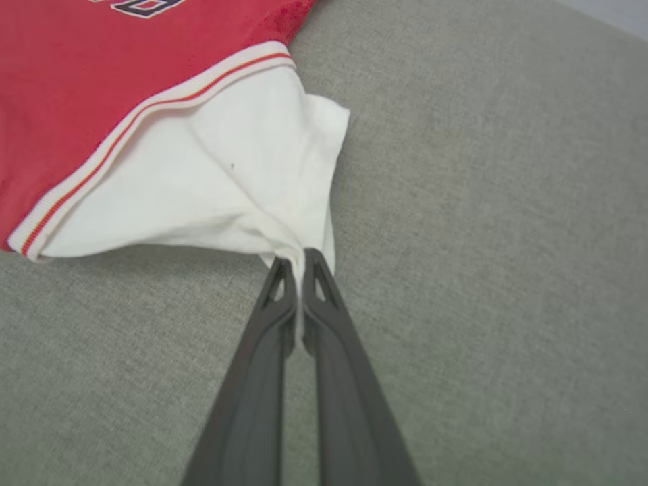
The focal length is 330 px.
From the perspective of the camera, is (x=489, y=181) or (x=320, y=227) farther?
(x=489, y=181)

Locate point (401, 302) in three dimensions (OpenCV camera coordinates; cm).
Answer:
(3.6, 2.7, 15.7)

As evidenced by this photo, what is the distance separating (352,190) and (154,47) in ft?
0.444

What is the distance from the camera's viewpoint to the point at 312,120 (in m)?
0.159

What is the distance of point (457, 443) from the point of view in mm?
143

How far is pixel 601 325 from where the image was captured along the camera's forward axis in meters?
0.169

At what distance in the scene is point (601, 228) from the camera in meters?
0.188

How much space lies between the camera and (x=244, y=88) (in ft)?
0.526

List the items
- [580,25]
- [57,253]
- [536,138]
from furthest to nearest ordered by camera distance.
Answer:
[580,25] > [536,138] > [57,253]

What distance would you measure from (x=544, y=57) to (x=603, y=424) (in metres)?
0.225

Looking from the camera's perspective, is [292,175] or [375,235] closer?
[292,175]

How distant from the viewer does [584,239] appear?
0.602 ft

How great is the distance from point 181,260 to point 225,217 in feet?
0.118

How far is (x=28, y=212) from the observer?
0.435 ft

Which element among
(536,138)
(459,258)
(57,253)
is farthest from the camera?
(536,138)

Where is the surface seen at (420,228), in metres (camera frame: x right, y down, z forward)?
(0.048, -0.008, 0.170)

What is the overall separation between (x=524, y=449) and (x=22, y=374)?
221mm

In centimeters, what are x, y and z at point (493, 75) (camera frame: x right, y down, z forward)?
(10.7, -10.7, 21.7)

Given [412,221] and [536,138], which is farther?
[536,138]

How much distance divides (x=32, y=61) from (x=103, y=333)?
0.153 m

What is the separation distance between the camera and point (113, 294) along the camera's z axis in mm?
143

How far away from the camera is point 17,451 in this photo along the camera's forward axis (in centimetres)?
12.7

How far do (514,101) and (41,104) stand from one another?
0.267m
